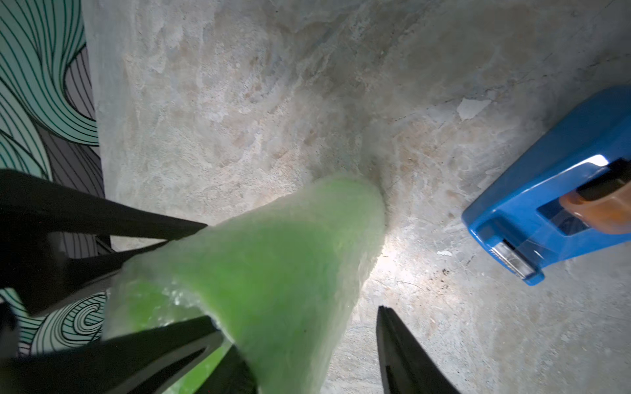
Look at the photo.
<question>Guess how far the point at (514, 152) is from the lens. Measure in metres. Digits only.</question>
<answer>0.158</answer>
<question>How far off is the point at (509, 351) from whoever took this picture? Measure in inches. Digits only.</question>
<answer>7.4</answer>
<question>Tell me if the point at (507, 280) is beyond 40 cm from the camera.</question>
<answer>No.</answer>
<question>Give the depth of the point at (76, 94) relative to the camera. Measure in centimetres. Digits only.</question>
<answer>40.7</answer>
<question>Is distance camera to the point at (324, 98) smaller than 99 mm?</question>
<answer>No.</answer>
